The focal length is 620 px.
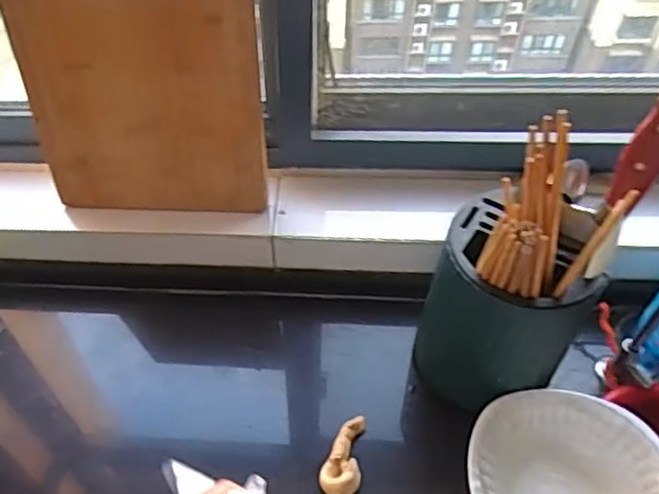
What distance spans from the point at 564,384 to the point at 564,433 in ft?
0.345

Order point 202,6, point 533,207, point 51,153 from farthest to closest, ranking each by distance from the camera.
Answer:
point 51,153, point 202,6, point 533,207

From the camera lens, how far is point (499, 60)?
2.632 ft

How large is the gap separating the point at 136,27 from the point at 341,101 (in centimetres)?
25.3

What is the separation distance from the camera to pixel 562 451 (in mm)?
665

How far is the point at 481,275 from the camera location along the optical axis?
0.580 m

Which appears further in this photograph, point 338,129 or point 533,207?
point 338,129

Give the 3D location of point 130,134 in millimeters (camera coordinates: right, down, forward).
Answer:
(-236, -133, 709)

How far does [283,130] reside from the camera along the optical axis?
2.546 ft

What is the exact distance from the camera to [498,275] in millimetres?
558

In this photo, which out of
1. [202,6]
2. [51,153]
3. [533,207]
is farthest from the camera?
[51,153]

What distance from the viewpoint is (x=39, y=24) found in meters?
0.625

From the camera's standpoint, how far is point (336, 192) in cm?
83.1

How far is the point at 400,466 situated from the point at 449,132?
1.341ft

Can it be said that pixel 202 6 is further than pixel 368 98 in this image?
No

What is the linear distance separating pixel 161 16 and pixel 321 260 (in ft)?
1.132

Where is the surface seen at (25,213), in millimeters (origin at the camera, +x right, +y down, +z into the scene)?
(-525, -59, 1012)

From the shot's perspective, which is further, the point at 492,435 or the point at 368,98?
the point at 368,98

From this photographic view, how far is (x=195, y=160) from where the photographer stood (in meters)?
0.743

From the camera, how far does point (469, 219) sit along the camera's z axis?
2.061 ft

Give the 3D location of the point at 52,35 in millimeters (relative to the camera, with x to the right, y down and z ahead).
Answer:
(-294, -224, 633)

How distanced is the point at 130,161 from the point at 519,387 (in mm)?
510

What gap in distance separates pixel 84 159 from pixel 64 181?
0.053 m
